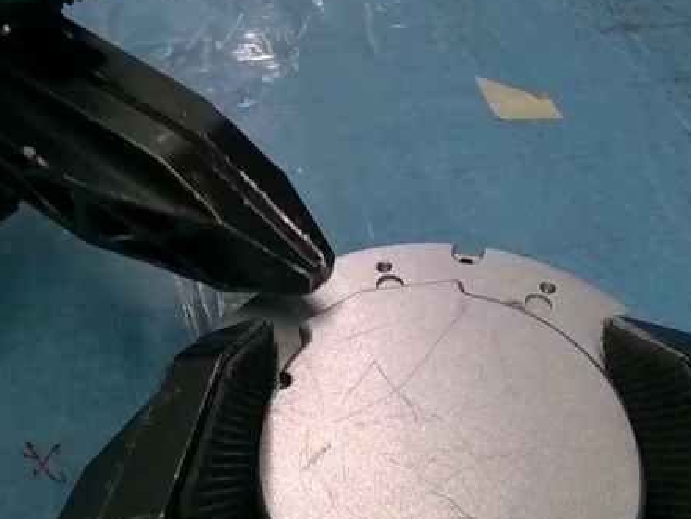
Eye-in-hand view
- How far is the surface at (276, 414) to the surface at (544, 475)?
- 3.7 centimeters
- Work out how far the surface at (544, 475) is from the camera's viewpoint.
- 7.8 centimeters
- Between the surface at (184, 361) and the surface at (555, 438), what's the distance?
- 5.1 centimeters
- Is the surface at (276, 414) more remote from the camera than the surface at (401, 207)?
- no
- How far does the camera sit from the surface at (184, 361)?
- 8.3 centimeters
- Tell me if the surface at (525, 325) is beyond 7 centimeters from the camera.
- yes
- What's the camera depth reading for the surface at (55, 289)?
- 16.4 centimeters
